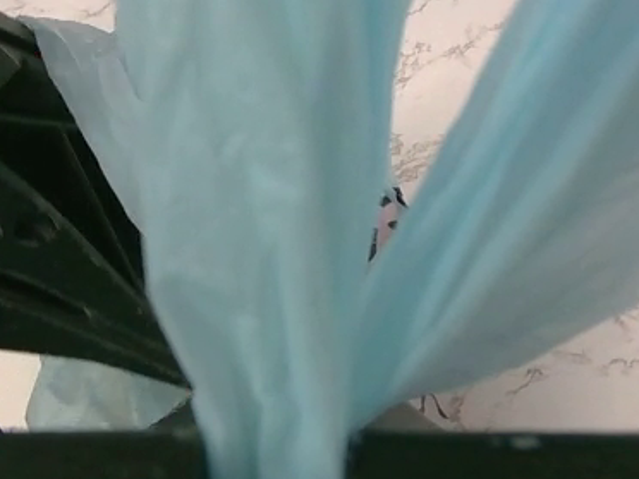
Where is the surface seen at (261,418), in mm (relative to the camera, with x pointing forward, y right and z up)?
(83, -7, -22)

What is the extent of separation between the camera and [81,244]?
145 millimetres

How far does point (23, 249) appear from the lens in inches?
5.34

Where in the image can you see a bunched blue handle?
(275, 148)

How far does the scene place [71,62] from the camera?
0.157m

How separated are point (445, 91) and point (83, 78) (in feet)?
1.173

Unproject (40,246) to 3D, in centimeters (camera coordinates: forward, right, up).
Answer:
(13.8, -5.8, -0.1)

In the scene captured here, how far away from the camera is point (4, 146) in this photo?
5.74 inches

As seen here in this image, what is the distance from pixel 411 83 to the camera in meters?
0.484

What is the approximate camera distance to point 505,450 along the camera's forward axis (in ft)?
0.112

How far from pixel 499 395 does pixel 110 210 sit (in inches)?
11.23

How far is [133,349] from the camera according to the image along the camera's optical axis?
168 millimetres

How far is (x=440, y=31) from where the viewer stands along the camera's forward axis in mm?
499
